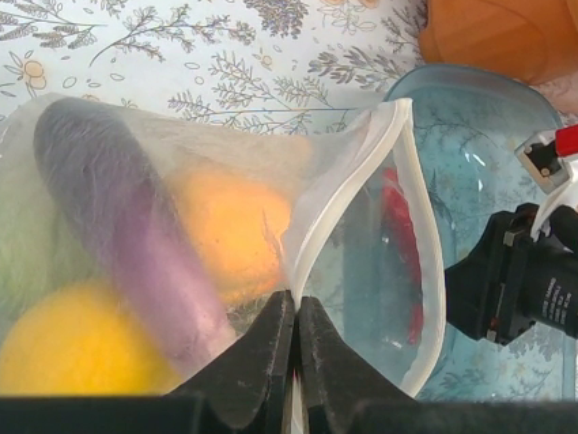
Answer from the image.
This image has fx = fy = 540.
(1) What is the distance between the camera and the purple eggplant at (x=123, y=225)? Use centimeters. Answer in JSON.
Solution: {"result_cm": 23.0}
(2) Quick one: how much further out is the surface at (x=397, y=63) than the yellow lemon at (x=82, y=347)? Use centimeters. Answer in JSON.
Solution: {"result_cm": 28.0}
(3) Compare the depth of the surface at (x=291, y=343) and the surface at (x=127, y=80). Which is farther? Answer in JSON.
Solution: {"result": "surface at (x=127, y=80)"}
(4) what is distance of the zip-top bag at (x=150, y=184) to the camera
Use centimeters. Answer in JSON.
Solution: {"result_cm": 23.9}
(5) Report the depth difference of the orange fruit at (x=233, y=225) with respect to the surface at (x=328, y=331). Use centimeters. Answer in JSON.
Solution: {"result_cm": 14.5}
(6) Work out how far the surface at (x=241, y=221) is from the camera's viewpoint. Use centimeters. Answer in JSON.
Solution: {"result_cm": 25.9}
